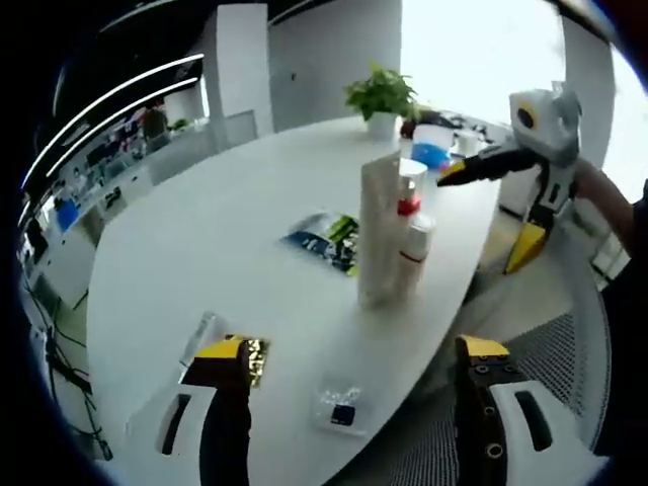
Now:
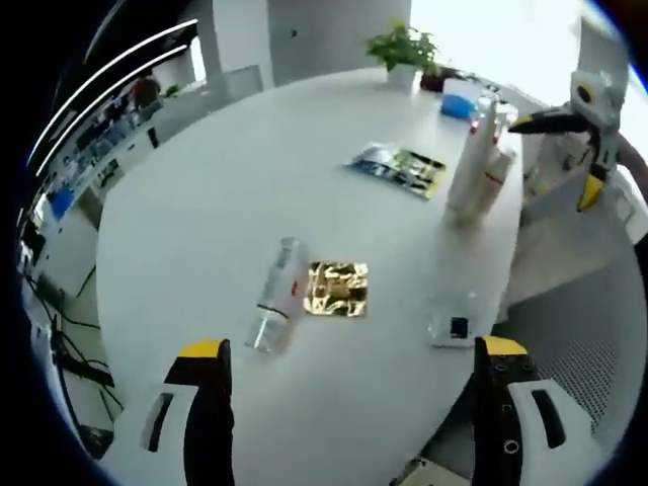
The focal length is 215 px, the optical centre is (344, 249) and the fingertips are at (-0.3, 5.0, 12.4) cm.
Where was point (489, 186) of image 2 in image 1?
[405, 266]
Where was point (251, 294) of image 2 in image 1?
[178, 352]
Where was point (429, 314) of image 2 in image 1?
[316, 398]
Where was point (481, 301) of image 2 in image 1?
[371, 393]
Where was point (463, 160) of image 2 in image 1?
[363, 241]
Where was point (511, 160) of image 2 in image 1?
[426, 233]
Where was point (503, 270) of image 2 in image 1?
[425, 353]
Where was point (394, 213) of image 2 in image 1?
[311, 292]
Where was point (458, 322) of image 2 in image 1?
[341, 409]
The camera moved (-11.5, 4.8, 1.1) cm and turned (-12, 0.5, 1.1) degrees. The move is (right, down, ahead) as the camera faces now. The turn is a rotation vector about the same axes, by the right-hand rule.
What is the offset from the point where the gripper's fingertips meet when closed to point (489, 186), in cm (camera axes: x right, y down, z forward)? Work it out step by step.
In image 1: (405, 266)
Lens distortion: too large to triangulate
Estimated depth ≈ 21.5 cm
Right of the camera ≈ 18.0 cm
Down from the camera ≈ -7.8 cm
Offset = (right, down, depth) − fingertips = (18.0, -7.8, 21.5) − (-0.3, 5.0, 12.4) = (18.3, -12.8, 9.1) cm
Is that point where the fingertips would close? no
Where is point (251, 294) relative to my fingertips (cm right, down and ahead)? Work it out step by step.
In image 1: (178, 352)
Lens distortion: too large to triangulate
Estimated depth ≈ 21.8 cm
Right of the camera ≈ -10.3 cm
Down from the camera ≈ 4.9 cm
Offset = (right, down, depth) − fingertips = (-10.3, 4.9, 21.8) − (-0.3, 5.0, 12.4) = (-10.0, -0.1, 9.4) cm
Is that point where the fingertips would close? no
